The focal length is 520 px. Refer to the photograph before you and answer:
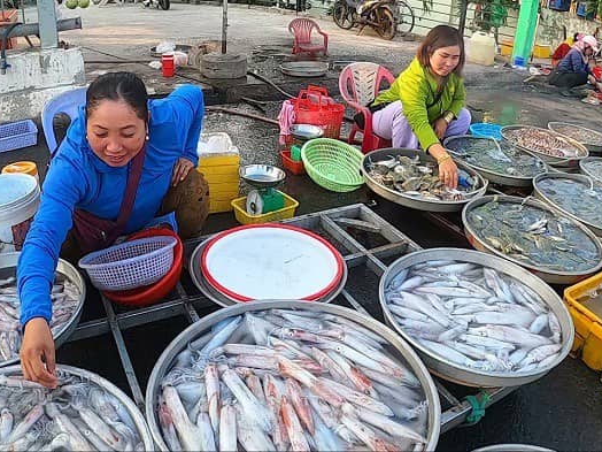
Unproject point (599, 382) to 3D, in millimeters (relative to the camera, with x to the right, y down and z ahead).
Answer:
(1654, 869, 2963)

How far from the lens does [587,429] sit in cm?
269

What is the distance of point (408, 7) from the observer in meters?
13.5

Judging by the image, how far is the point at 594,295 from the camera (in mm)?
3194

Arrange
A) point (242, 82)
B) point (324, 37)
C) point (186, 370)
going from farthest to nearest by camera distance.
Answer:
point (324, 37), point (242, 82), point (186, 370)

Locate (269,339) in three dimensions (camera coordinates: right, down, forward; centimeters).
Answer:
(-14, 49, 226)

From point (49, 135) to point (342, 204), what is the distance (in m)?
2.40

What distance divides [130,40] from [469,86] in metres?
6.52

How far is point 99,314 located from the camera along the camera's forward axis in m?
3.01

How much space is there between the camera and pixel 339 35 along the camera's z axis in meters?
12.8

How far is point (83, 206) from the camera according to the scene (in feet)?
8.69

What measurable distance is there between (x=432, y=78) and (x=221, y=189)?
2037mm

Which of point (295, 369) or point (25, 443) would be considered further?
point (295, 369)

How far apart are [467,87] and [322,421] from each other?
804cm

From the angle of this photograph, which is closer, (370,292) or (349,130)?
(370,292)

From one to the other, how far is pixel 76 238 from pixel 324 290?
4.71 feet

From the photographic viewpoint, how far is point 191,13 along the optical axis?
15.6m

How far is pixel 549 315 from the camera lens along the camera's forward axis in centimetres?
270

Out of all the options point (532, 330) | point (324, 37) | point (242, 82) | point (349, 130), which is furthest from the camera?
point (324, 37)

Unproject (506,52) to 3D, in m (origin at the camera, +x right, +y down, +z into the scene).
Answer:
(4.43, -3.76, 11.47)

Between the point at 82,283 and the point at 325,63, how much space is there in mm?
7264

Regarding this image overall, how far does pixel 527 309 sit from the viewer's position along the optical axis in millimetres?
2761

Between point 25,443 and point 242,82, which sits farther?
point 242,82
